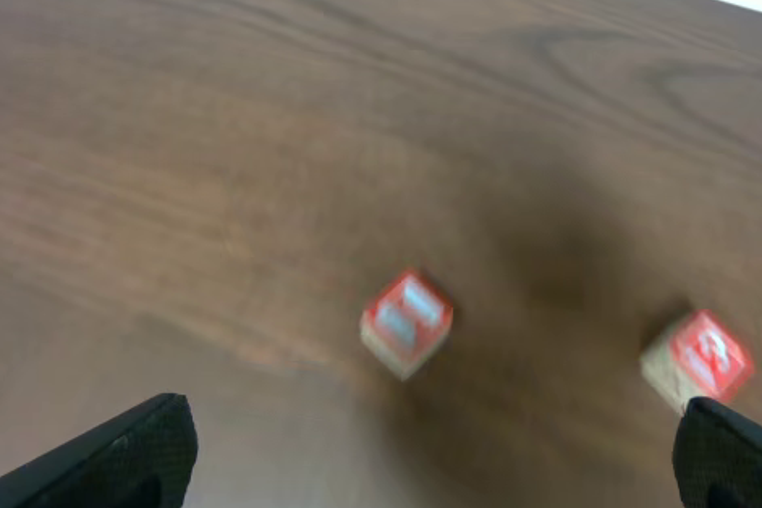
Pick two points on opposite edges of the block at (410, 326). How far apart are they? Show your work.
True span ≈ 3.5 cm
Opposite edges: (380, 296), (435, 351)
Span in the image = √((435 − 380)² + (351 − 296)²) = 78 px
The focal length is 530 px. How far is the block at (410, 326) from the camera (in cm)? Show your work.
Distance = focal length × true span / span in the image = 530 × 3.5 / 78 = 23.8 cm
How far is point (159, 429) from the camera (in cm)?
8.7
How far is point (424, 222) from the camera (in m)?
0.29
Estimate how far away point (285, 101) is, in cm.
31.3
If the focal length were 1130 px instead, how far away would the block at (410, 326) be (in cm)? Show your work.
Distance = focal length × true span / span in the image = 1130 × 3.5 / 78 = 50.7 cm
